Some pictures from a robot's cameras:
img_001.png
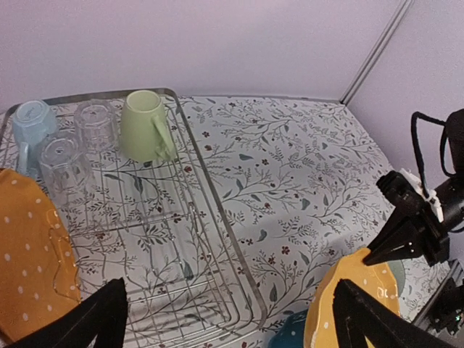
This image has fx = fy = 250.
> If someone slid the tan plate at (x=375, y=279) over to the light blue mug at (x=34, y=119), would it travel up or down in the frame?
up
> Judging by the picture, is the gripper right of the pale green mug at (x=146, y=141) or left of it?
right
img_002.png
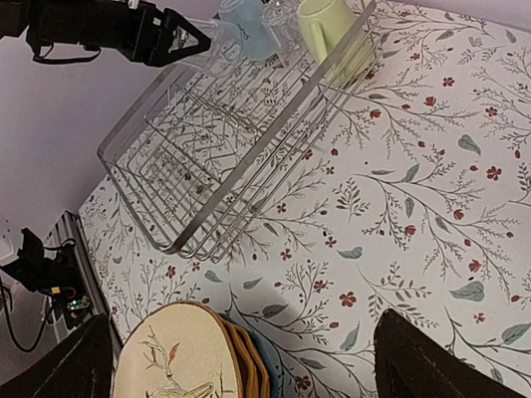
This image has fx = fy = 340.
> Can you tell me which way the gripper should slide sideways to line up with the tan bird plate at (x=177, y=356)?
left
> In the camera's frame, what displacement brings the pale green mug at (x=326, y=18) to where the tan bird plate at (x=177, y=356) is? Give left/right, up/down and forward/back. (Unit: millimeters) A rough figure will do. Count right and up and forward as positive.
-168, -376, -55
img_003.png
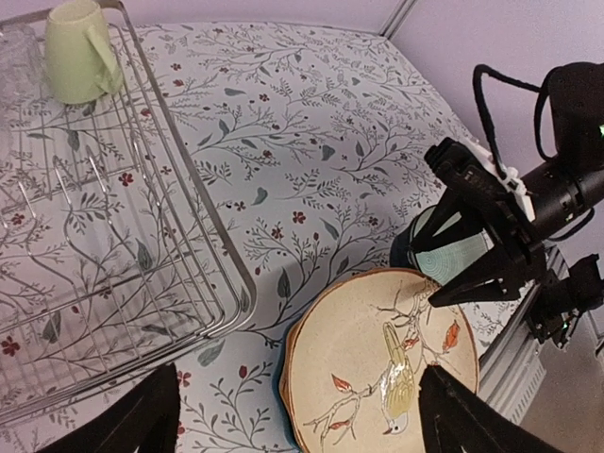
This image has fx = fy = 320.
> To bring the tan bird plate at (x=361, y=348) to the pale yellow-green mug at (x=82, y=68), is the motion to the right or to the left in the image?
left
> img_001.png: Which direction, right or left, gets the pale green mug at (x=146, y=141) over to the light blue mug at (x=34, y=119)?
left
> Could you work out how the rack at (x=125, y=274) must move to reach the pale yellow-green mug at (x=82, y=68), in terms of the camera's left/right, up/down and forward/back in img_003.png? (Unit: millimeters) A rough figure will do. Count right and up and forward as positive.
-66, 208, -7
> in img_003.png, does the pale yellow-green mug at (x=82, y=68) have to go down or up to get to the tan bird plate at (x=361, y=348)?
down
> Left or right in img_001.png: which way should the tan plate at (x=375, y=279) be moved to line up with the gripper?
left
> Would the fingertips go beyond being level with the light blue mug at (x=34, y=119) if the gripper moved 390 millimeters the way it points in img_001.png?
yes
